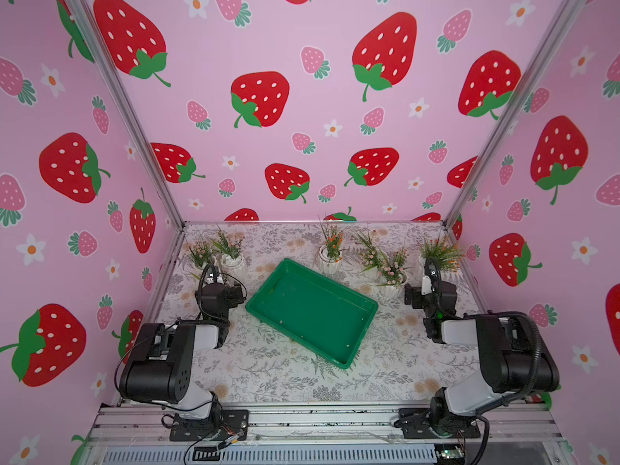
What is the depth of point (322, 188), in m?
1.147
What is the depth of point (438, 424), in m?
0.691
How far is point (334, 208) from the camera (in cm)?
121.3
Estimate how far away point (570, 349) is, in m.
0.702
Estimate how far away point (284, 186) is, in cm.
112.8
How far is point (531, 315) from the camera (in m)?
0.823
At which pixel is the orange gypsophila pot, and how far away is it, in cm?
(330, 255), 104.3 cm
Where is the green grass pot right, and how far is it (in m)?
(443, 254), 0.962 m
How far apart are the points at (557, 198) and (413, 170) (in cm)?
44.7
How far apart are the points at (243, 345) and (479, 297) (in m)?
0.877
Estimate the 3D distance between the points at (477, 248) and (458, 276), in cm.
13.7
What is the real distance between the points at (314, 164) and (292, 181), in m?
0.114
